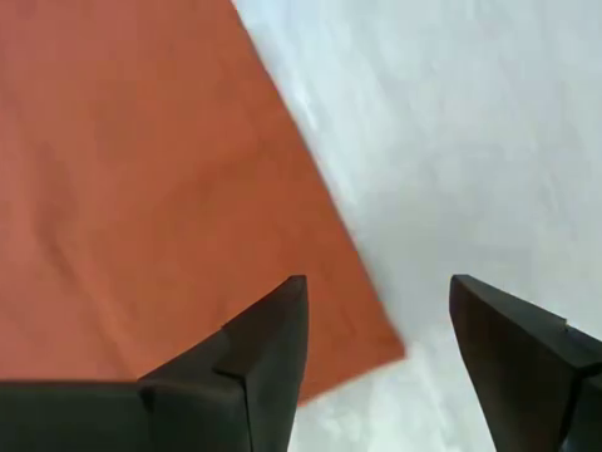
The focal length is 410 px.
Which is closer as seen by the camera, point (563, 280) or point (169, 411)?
point (169, 411)

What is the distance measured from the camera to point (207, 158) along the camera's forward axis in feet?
0.574

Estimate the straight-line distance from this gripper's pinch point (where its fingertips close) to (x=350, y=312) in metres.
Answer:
0.058

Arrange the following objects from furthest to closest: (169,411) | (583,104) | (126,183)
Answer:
(126,183)
(583,104)
(169,411)

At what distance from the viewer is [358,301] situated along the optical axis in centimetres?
16.3

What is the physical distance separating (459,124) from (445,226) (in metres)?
0.040

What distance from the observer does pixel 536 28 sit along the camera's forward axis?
0.476 ft

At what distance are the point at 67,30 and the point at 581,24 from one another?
0.688 feet

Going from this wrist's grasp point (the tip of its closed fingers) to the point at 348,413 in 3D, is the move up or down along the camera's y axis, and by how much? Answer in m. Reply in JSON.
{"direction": "down", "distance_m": 0.057}

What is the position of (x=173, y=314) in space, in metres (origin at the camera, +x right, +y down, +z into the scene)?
(-0.054, 0.038, 0.179)

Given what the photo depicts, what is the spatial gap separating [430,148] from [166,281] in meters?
0.123

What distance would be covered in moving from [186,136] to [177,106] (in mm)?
13

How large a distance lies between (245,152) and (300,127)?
2.5 centimetres

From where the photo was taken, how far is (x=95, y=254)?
18.6cm

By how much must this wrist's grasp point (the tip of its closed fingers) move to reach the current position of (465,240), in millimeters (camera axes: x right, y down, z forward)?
(43, -15, 45)

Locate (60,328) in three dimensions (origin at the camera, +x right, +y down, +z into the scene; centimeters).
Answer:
(-10.6, 4.5, 19.0)

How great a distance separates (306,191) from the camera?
167mm

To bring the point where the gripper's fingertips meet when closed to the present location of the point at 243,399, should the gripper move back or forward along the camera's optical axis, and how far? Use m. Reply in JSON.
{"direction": "back", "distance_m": 0.047}

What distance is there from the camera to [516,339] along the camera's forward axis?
0.070 meters

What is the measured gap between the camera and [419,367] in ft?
0.518

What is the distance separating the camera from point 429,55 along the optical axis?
154 mm

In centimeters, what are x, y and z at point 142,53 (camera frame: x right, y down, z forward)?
(-6.6, -7.3, 17.9)

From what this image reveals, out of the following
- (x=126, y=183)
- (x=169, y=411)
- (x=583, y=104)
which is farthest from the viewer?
(x=126, y=183)

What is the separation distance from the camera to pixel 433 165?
154 mm

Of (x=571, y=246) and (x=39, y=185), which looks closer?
(x=571, y=246)

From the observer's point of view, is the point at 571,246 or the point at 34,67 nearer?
the point at 571,246

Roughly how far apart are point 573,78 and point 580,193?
0.142 feet
